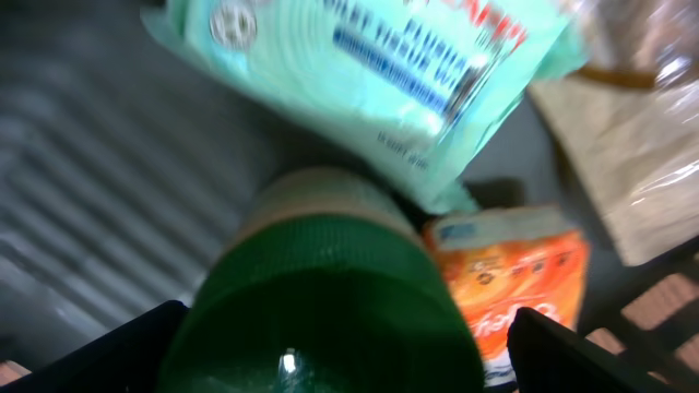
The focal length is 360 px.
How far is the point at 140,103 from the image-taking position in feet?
0.42

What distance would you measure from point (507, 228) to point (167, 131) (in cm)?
12.7

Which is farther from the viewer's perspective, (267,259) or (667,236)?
(667,236)

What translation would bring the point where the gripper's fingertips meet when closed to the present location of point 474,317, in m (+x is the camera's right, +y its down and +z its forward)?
(0.043, 0.007, 0.024)

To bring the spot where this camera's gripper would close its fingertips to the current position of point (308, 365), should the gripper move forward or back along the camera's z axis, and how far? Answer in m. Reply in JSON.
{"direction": "back", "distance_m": 0.028}

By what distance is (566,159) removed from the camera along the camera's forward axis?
0.464ft

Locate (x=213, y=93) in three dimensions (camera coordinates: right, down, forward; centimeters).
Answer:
(-5.1, -3.8, 13.0)

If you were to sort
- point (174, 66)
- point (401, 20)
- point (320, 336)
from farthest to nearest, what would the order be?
1. point (174, 66)
2. point (401, 20)
3. point (320, 336)

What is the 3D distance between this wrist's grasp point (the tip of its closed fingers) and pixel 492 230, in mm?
57

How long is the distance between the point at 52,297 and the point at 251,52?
13.5 centimetres

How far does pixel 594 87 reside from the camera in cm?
11.9

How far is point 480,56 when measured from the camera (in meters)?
0.11

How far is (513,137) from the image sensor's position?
13.9 centimetres

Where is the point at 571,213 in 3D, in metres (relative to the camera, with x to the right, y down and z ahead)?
(0.093, 0.007, 0.149)

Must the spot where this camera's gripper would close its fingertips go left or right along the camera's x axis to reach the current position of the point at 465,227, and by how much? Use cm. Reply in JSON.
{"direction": "right", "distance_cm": 4.0}

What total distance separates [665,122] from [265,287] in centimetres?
13.7

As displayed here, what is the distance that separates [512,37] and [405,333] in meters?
0.09

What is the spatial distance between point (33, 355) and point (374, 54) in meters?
0.19

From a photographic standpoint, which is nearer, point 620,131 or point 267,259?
point 267,259

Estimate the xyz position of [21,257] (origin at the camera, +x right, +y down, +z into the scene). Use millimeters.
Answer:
(-134, 24, 143)

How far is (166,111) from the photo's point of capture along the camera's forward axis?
13.1 centimetres

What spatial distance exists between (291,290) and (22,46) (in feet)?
0.44

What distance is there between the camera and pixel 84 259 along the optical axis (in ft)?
0.48

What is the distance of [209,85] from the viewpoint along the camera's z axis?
0.13 meters

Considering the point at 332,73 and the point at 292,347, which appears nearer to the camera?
the point at 292,347

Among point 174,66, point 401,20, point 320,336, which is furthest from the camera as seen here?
point 174,66

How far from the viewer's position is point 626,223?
0.13 m
